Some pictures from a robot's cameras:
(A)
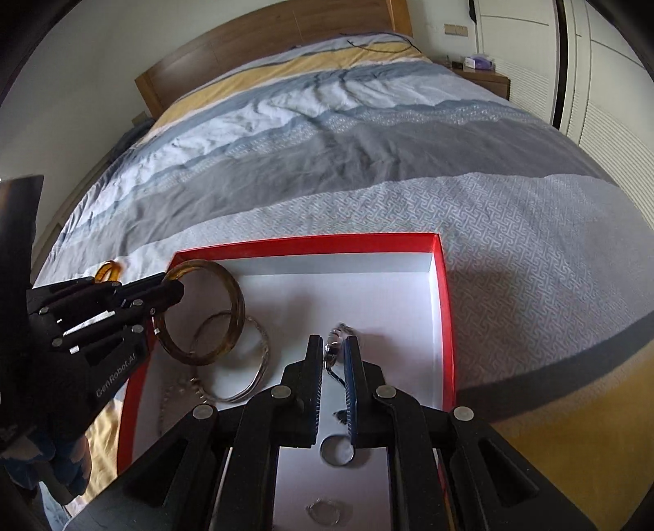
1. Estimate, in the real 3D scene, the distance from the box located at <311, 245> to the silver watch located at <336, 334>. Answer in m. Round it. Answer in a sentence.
The 3D distance between the box located at <311, 245> and the silver watch located at <336, 334> comes to 0.06 m.
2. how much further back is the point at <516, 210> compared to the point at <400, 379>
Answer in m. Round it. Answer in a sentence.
The point at <516, 210> is more remote from the camera than the point at <400, 379> by 0.04 m.
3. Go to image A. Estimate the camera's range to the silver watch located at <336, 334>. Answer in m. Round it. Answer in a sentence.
The distance between the lens and the silver watch located at <336, 334> is 0.15 m.
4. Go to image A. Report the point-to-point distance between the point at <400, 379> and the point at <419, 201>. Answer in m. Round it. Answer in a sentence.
As the crow flies, the point at <400, 379> to the point at <419, 201> is 0.14 m.
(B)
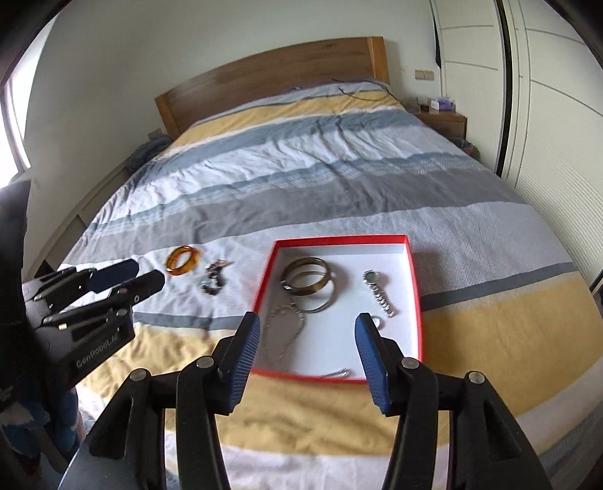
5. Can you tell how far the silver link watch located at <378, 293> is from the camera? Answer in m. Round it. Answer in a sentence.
Seen from the camera, the silver link watch located at <378, 293> lies at a depth of 0.30 m.
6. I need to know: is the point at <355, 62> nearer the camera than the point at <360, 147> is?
no
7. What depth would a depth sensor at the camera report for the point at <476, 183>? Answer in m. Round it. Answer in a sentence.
In this image, the depth of the point at <476, 183> is roughly 0.42 m.
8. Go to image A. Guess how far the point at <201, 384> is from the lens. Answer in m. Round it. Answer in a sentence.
The distance between the lens and the point at <201, 384> is 0.15 m.
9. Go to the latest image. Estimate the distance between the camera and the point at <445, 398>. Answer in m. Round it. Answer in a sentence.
The point at <445, 398> is at a depth of 0.06 m.
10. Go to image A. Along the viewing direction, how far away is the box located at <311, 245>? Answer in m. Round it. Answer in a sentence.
The distance from the camera to the box located at <311, 245> is 0.16 m.
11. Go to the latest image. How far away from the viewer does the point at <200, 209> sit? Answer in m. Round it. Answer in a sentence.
The point at <200, 209> appears at a camera distance of 0.58 m.
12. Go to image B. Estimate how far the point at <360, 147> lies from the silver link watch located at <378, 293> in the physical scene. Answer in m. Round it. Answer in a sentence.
As the crow flies, the silver link watch located at <378, 293> to the point at <360, 147> is 0.54 m.
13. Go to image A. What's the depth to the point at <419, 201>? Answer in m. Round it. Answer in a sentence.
Relative to the camera, the point at <419, 201> sits at a depth of 0.19 m.
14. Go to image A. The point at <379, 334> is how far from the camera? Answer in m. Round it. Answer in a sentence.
The point at <379, 334> lies at roughly 0.15 m from the camera.
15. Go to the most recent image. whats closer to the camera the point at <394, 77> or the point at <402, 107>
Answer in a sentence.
Looking at the point at <394, 77> and the point at <402, 107>, the camera sits closer to the point at <402, 107>.
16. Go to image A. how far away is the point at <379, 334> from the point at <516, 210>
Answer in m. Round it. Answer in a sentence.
Between the point at <516, 210> and the point at <379, 334>, the distance is 0.16 m.
